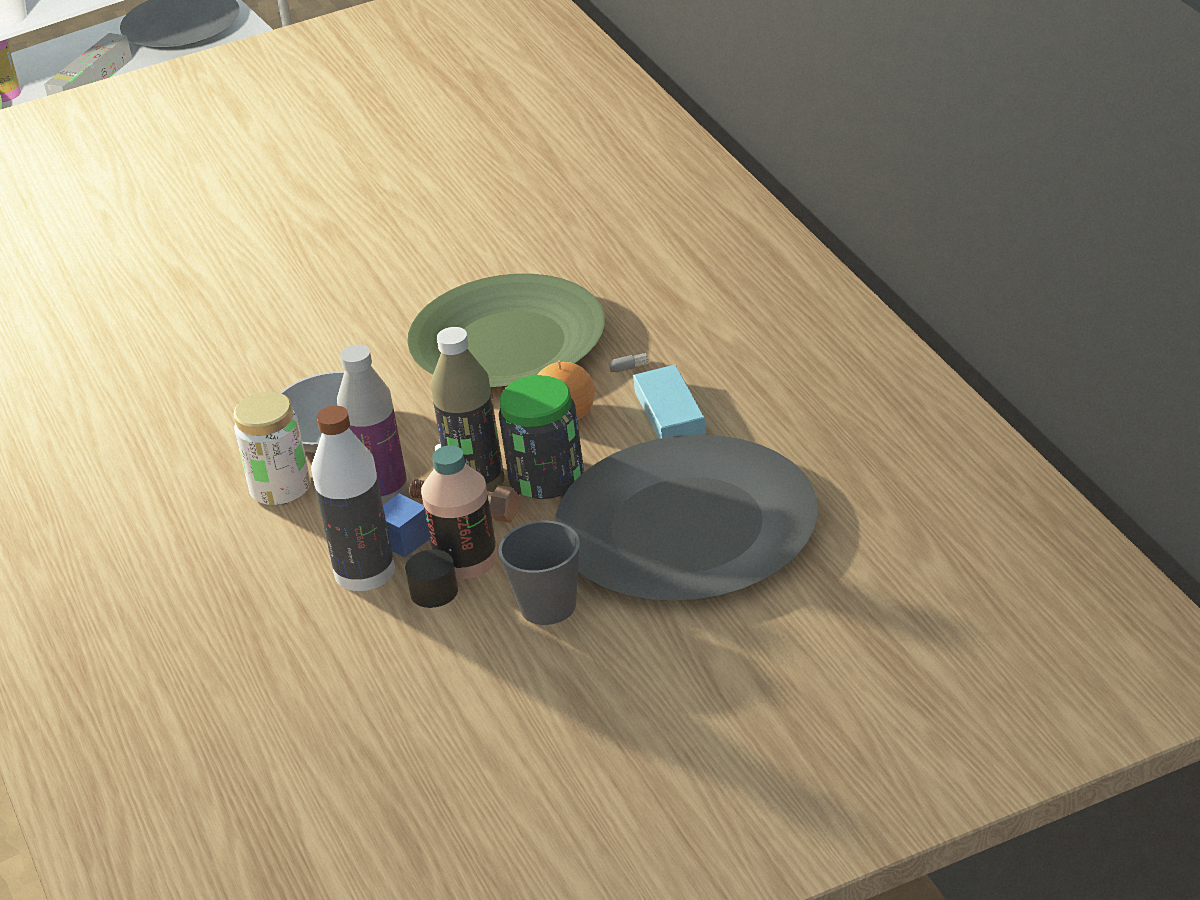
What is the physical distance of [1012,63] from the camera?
2.423 m

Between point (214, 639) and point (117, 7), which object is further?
point (117, 7)

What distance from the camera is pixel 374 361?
2.829 m

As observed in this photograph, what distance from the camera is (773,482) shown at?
2563 millimetres

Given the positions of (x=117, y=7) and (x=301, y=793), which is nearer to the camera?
(x=301, y=793)

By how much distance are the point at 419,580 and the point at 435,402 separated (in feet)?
0.652

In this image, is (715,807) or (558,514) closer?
(715,807)

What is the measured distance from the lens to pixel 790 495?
254.1 centimetres

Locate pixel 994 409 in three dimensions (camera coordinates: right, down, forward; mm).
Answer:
(409, -42, 2641)

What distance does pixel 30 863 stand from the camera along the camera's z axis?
3.588 m

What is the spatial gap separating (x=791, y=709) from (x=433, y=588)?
0.382 meters

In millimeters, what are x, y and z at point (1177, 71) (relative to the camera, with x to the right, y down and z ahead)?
(489, -320, 2153)

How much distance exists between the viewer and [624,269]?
2926mm

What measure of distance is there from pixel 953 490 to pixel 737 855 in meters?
0.531

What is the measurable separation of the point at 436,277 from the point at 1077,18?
36.71 inches

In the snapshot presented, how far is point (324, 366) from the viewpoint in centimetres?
283.2

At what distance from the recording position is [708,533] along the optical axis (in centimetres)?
252.0
